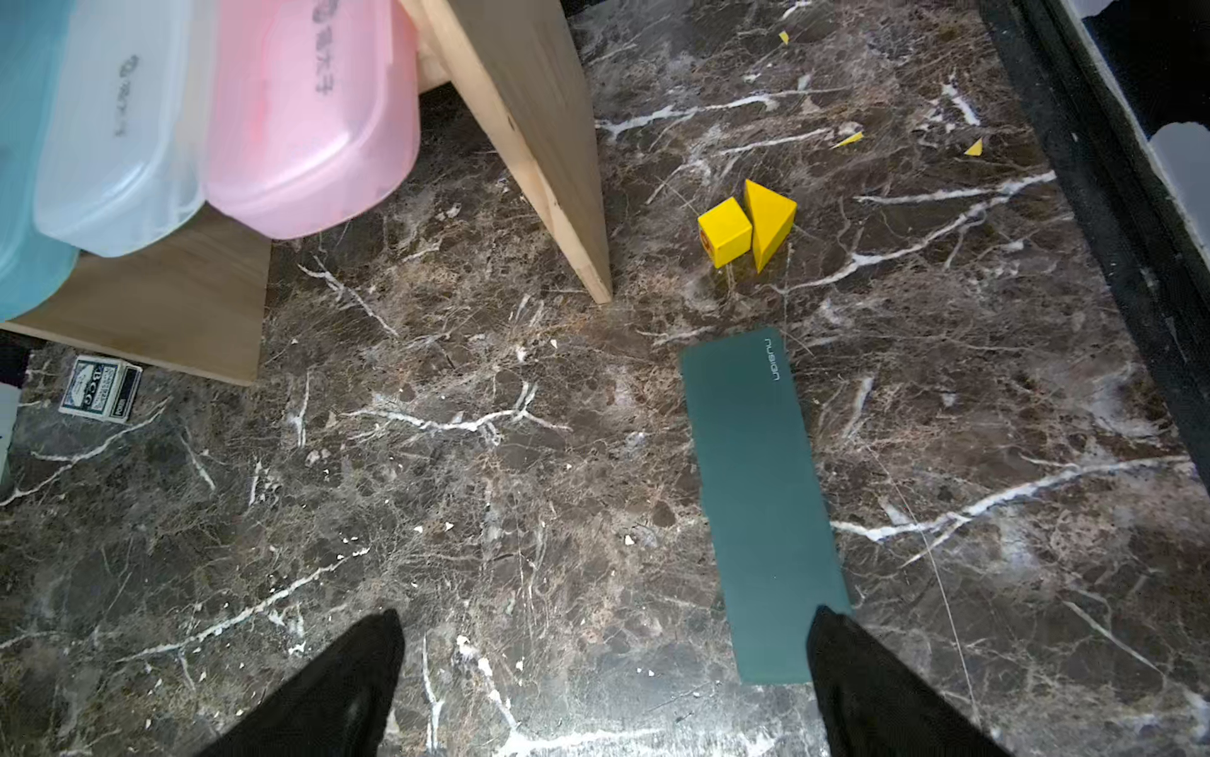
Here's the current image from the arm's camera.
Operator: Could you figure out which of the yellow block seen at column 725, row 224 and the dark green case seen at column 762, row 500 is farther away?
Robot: The yellow block
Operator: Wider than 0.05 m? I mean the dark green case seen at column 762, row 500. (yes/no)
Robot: Yes
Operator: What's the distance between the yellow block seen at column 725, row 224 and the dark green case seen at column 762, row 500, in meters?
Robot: 0.179 m
